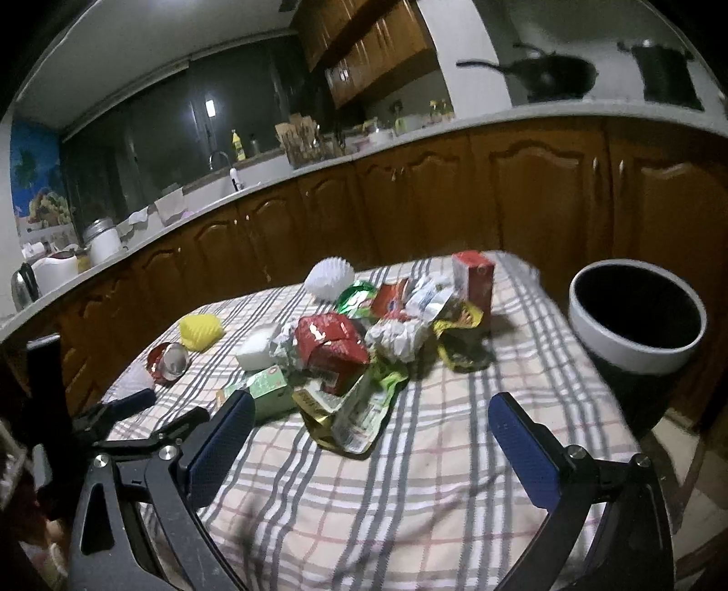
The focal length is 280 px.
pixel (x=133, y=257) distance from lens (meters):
1.095
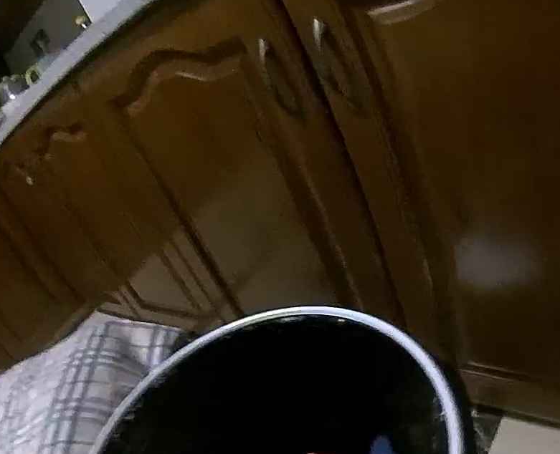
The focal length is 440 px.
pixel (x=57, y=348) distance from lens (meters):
0.407
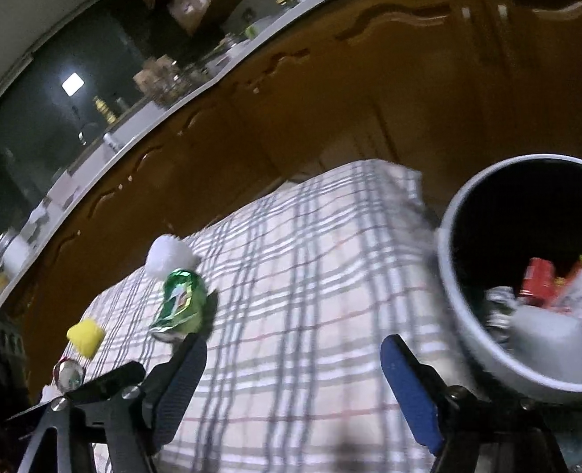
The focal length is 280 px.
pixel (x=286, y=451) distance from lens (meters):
0.136
